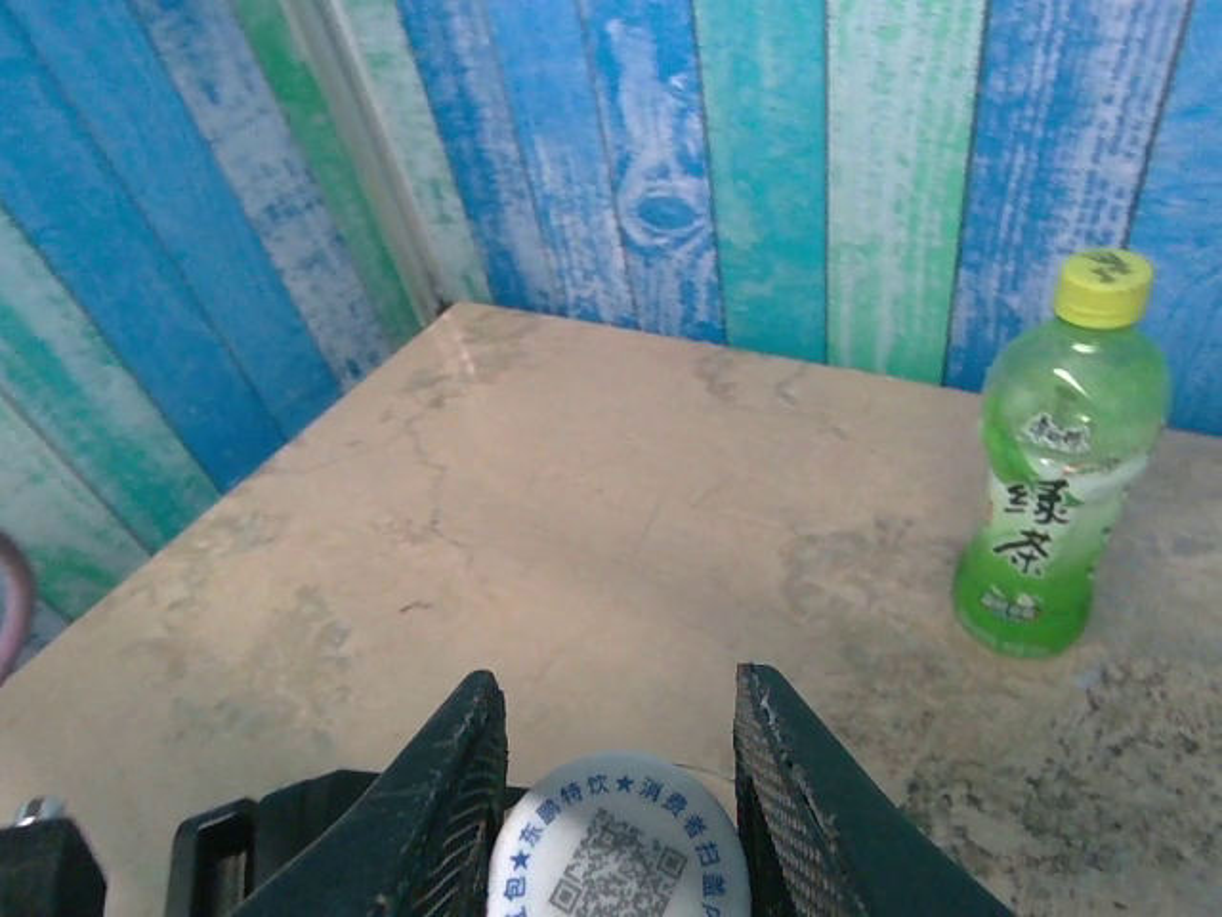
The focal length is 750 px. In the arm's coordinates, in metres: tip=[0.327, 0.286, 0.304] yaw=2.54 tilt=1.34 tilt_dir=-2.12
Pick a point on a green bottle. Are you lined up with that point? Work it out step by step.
Green bottle: at (1054, 488)
Going straight down, the gripper lands: below the picture
Error right in the picture ≈ 0.151 m
Error up in the picture ≈ 0.178 m
Picture right, in the arm's axes = (cos(yaw), sin(yaw)) = (cos(2.54), sin(2.54)) = (-0.824, 0.566)
Picture up, in the arm's axes = (-sin(yaw), cos(yaw)) = (-0.566, -0.824)
Move = error right × picture right + error up × picture up = 0.151 × (-0.824, 0.566) + 0.178 × (-0.566, -0.824) = (-0.225, -0.061) m
New position = tip + move = (0.327, 0.286) + (-0.225, -0.061) = (0.102, 0.225) m
Length of the move = √((-0.225)² + (-0.061)²) = 0.233 m
Lined up (within 0.02 m)? 0.233 ≥ 0.02, so no
